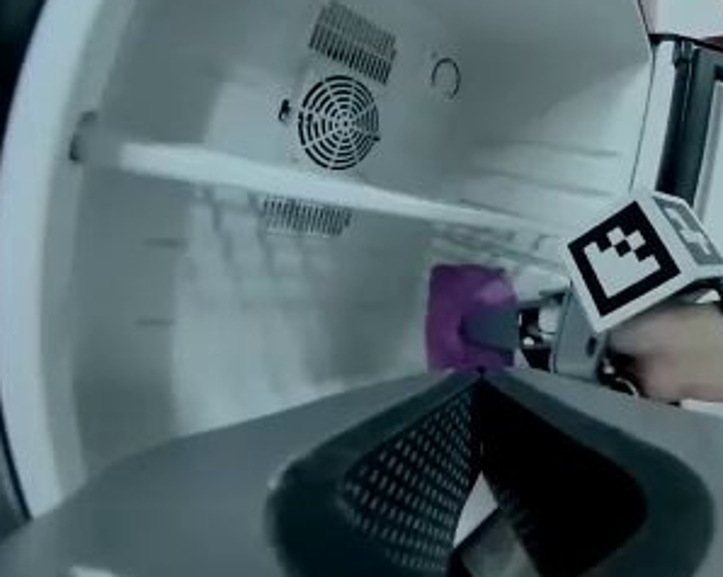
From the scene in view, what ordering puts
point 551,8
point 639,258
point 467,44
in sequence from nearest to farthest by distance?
point 639,258 < point 551,8 < point 467,44

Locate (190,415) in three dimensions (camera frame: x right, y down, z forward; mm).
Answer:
(-149, 111, 329)

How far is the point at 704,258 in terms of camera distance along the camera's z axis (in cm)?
13.7

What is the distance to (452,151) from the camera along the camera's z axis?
0.393 meters

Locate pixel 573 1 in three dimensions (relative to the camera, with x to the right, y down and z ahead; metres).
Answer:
(0.156, -0.225, 0.196)

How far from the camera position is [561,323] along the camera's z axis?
0.643 ft

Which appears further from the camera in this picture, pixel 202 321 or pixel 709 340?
pixel 202 321

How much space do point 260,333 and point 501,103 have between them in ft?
1.117

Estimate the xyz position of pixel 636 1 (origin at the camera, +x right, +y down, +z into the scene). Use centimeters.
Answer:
(19.7, -21.4, 16.6)

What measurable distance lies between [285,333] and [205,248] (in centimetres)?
11.3

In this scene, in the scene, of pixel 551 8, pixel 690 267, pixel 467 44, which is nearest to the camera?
pixel 690 267

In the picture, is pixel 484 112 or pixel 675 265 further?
pixel 484 112

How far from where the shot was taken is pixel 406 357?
18.71 inches

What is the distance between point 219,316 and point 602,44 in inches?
16.49

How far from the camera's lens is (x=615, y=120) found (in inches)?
10.24

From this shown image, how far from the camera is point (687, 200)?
224 millimetres

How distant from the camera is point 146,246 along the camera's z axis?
0.265 metres

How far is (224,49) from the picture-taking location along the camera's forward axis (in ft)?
0.760

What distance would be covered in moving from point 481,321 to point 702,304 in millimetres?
156

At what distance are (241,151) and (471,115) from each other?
26.0 cm

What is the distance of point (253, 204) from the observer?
302 millimetres

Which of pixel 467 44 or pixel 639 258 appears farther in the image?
pixel 467 44

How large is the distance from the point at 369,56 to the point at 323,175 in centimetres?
11.8
